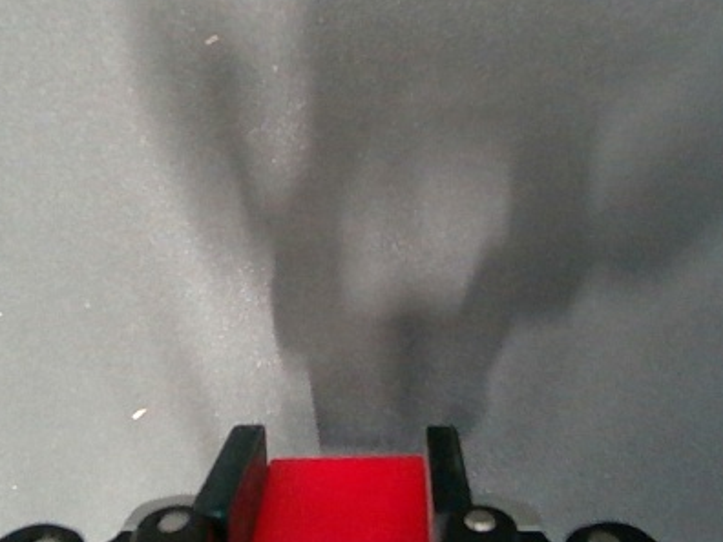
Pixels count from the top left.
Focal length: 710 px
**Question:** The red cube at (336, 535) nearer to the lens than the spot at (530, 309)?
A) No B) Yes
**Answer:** B

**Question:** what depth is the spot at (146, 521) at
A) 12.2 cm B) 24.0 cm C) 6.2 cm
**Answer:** A

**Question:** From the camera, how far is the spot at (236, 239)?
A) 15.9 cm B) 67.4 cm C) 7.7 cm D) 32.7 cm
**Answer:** A

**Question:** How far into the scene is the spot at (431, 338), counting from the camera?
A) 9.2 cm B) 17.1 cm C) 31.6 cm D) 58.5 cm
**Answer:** B

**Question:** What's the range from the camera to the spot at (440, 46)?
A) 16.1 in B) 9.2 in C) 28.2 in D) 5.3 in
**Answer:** D

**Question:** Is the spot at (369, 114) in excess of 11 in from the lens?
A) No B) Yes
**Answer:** A

